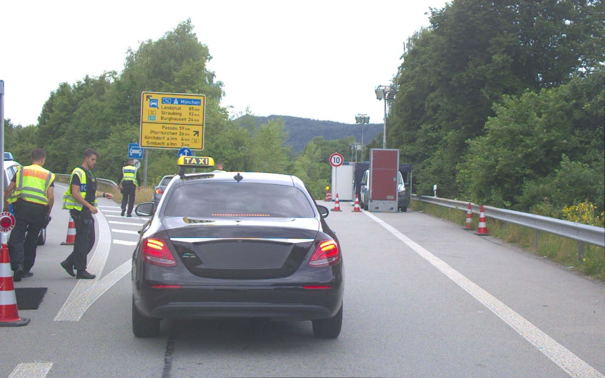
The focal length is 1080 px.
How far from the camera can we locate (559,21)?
44.1 metres

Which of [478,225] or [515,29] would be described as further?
[515,29]

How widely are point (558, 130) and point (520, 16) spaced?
2005cm

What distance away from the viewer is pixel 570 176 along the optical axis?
2539 cm

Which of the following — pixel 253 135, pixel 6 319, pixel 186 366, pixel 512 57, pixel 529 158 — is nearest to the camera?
pixel 186 366

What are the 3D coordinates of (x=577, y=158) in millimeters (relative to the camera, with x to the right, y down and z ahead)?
(6309, -612, 24577)

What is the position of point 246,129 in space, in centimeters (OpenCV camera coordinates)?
(-340, -349, 6777)

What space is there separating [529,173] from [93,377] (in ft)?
72.1

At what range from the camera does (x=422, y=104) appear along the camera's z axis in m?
65.3

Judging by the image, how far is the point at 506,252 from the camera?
21.5 metres

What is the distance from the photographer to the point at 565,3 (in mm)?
44959

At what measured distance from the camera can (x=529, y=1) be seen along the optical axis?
44.9 meters

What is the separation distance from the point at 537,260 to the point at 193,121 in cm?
3827

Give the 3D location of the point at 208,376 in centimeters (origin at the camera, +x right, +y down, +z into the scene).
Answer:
(-69, 142, 802)

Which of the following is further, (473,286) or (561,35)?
(561,35)

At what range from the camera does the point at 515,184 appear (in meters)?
29.5

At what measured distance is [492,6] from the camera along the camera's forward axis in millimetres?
45400

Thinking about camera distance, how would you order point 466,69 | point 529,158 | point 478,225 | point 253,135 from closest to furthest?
point 529,158, point 478,225, point 466,69, point 253,135

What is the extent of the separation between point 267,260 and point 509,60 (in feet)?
122

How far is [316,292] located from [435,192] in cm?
4222

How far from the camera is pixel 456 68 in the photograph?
47274mm

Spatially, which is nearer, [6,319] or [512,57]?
[6,319]

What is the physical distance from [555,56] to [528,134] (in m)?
16.7
